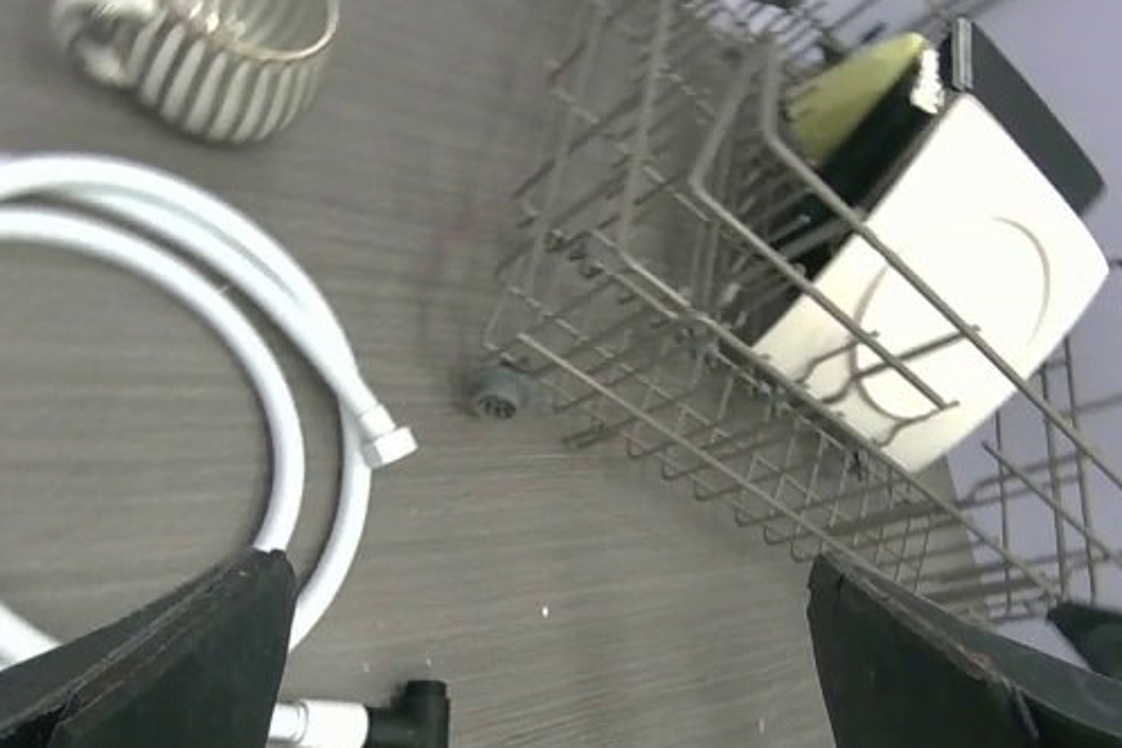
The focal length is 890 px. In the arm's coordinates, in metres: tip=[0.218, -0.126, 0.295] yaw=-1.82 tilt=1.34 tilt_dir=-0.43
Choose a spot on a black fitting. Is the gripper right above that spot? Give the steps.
Black fitting: pixel (413, 726)
Going straight down, the gripper lands at: (132, 727)
Gap right in the image ≈ 0.114 m
Gap up in the image ≈ 0.006 m
Image right, in the arm's axes = (cos(yaw), sin(yaw)) = (cos(-1.82), sin(-1.82)) = (-0.247, -0.969)
Image up, in the arm's axes = (-sin(yaw), cos(yaw)) = (0.969, -0.247)
Move = gap right · image right + gap up · image up = 0.114 · (-0.247, -0.969) + 0.006 · (0.969, -0.247) = (-0.022, -0.112) m
Goal = tip + move = (0.218, -0.126) + (-0.022, -0.112) = (0.196, -0.238) m
Length of the move = √((-0.022)² + (-0.112)²) = 0.114 m
Lined up (within 0.02 m)? 0.114 ≥ 0.02, so no
